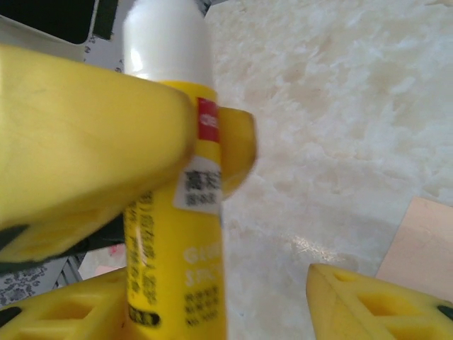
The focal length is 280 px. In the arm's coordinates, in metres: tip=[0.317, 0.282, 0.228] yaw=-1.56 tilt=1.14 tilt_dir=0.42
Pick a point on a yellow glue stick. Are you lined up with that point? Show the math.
Yellow glue stick: at (172, 224)
Spot straight below the gripper: (228, 278)
Error right in the picture ≈ 0.016 m (measured parallel to the ground, though from here the point appears left of the landing spot)
Error up in the picture ≈ 0.004 m
Picture right, in the arm's axes = (cos(yaw), sin(yaw)) = (cos(-1.56), sin(-1.56)) = (0.011, -1.000)
Picture up, in the arm's axes = (-sin(yaw), cos(yaw)) = (1.000, 0.011)
Move = error right × picture right + error up × picture up = 0.016 × (0.011, -1.000) + 0.004 × (1.000, 0.011) = (0.004, -0.016) m
Target = tip + move = (0.317, 0.282) + (0.004, -0.016) = (0.321, 0.266) m
Distance to move = √(0.004² + (-0.016)²) = 0.016 m
Lined up (within 0.02 m)? 0.016 < 0.02, so yes
